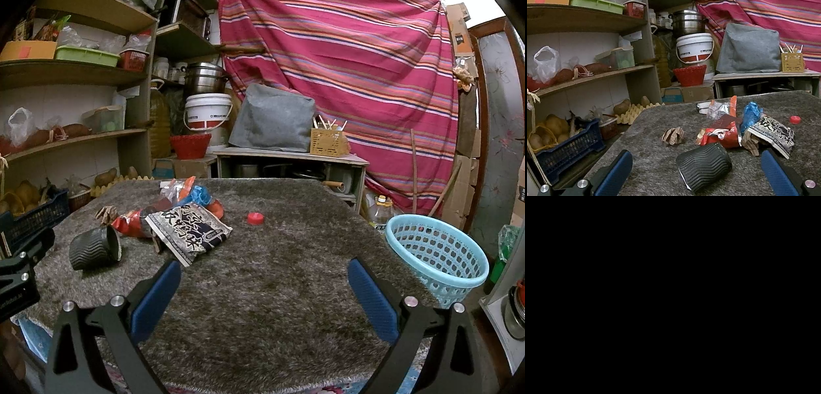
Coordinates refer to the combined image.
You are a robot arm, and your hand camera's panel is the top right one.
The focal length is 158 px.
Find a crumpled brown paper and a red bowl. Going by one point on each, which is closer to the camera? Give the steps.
Crumpled brown paper: pixel (673, 136), depth: about 35.5 cm
Red bowl: pixel (690, 75), depth: about 100.3 cm
Depths: 35.5 < 100.3
Closer to the camera: crumpled brown paper
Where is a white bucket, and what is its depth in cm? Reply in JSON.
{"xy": [695, 48], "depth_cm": 113.8}
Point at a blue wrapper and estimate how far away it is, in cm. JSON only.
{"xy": [752, 114], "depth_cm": 36.0}
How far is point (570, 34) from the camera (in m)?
0.557
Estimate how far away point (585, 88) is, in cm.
70.8
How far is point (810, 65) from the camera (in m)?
1.093
